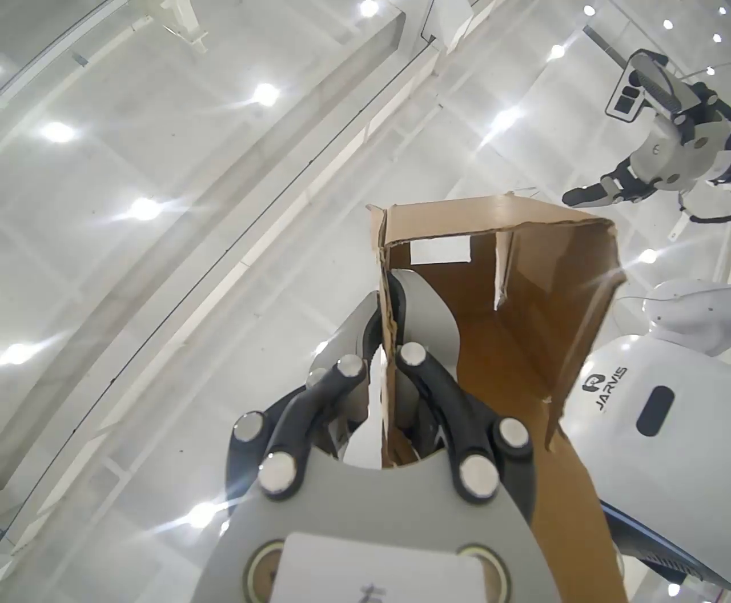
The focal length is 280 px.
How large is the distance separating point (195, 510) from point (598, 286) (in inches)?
243.23

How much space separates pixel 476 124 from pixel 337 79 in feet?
7.126

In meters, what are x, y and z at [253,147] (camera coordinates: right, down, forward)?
(-1.776, -1.958, 3.752)

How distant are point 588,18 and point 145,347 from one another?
809.0 centimetres

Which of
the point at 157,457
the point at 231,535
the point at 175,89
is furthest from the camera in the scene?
the point at 157,457

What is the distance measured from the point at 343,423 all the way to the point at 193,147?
4.635 m

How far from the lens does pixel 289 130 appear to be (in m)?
3.924

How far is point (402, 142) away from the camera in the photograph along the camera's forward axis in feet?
13.534

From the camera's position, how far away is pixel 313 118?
13.303 feet

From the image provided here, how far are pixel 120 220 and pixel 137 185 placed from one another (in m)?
0.514

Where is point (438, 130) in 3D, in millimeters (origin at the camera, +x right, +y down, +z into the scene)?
(878, -2312, 4052)

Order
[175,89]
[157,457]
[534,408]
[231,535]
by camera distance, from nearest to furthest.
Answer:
[231,535]
[534,408]
[175,89]
[157,457]

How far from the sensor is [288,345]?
4.186 meters

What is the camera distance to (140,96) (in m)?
3.059

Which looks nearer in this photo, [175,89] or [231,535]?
[231,535]

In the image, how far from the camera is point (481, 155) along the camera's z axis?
155.77 inches

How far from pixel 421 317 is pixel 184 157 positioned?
461.5cm

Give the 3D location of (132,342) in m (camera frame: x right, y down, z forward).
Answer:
(-3.555, 0.820, 3.621)

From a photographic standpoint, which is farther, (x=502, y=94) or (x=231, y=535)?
(x=502, y=94)

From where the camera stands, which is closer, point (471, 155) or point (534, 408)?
point (534, 408)

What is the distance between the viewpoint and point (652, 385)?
13.09 inches

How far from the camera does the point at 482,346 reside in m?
0.181

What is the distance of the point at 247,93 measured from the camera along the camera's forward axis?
3.630 meters
